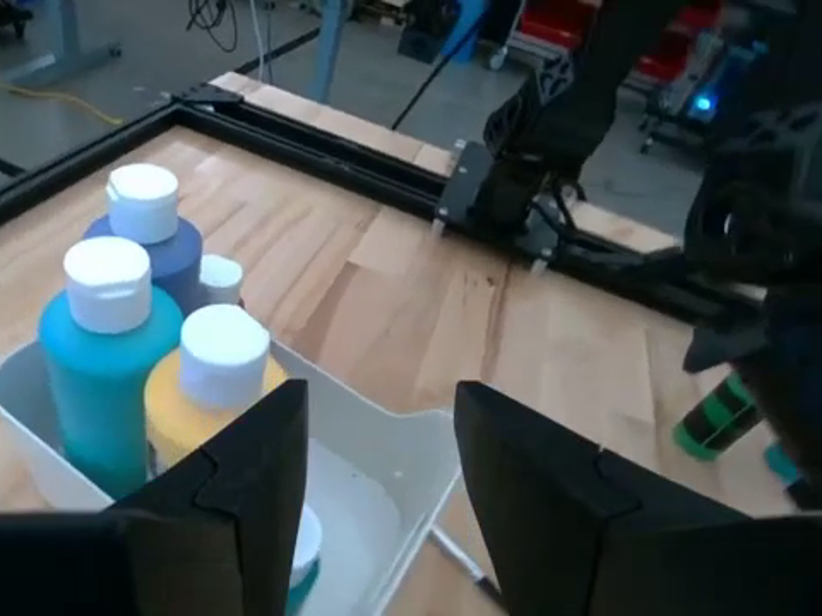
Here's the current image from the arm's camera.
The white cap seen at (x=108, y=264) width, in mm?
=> Approximately 26 millimetres.
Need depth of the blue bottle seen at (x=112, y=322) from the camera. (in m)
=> Approximately 0.185 metres.
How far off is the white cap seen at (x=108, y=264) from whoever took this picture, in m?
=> Approximately 0.181 metres.
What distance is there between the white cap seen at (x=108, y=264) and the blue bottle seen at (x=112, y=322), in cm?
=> Approximately 2.0 centimetres.
